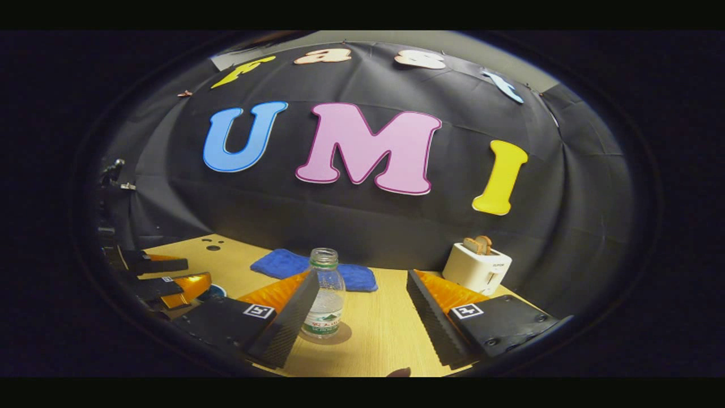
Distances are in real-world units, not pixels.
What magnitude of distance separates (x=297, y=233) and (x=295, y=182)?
7.31 inches

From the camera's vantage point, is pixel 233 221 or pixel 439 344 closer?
pixel 439 344

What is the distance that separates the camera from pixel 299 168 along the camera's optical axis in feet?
1.715

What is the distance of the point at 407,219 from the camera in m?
0.558

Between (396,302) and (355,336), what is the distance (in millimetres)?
181

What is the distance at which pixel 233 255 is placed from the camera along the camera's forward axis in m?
0.509

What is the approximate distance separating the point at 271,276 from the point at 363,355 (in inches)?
13.28

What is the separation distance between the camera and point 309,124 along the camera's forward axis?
49.6 centimetres

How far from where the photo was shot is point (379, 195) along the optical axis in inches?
21.30

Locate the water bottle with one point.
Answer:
[324,294]

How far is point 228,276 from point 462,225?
0.733 meters

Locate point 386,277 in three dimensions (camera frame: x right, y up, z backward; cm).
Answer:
(8.7, -19.9, -55.5)

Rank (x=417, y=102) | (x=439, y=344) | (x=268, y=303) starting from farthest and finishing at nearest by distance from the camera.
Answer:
(x=417, y=102) > (x=268, y=303) > (x=439, y=344)

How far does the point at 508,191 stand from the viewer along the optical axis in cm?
51.5

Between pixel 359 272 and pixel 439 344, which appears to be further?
pixel 359 272

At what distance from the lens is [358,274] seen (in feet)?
1.759

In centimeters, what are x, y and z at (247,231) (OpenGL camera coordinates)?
(-40.9, -4.0, -60.4)

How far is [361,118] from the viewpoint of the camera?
1.600 ft
